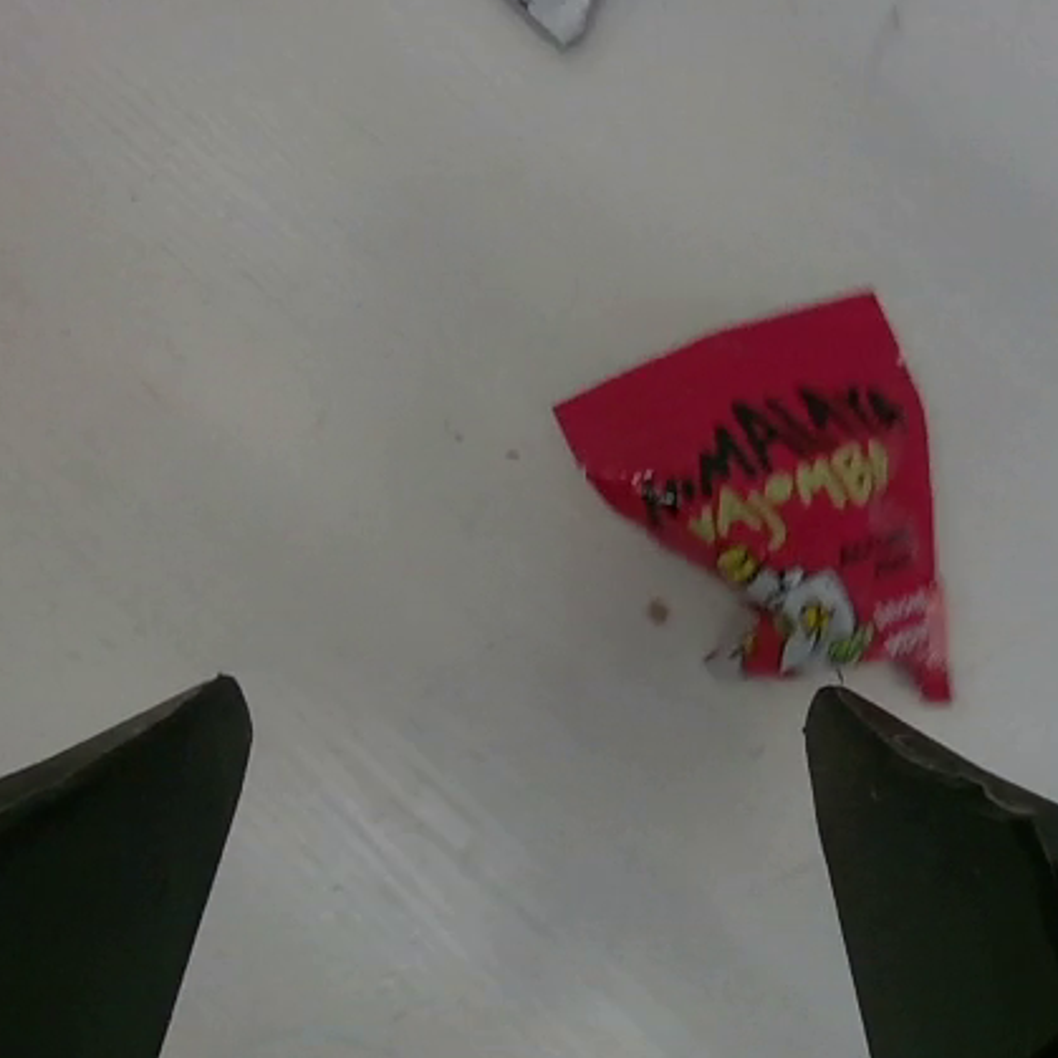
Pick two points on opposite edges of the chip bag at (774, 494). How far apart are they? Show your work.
True size ≈ 8.4 cm
Opposite edges: (709, 336), (843, 663)
Apparent size = sqrt((843 - 709)^2 + (663 - 336)^2) = 353 px
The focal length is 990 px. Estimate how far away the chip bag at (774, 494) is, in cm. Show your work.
Distance = focal length * true size / apparent size = 990 * 8.4 / 353 = 23.6 cm
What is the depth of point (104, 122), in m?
0.270
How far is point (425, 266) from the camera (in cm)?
26.1
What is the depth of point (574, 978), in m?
0.261
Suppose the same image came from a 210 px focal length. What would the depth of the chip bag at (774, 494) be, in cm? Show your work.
Distance = focal length * true size / apparent size = 210 * 8.4 / 353 = 5.0 cm
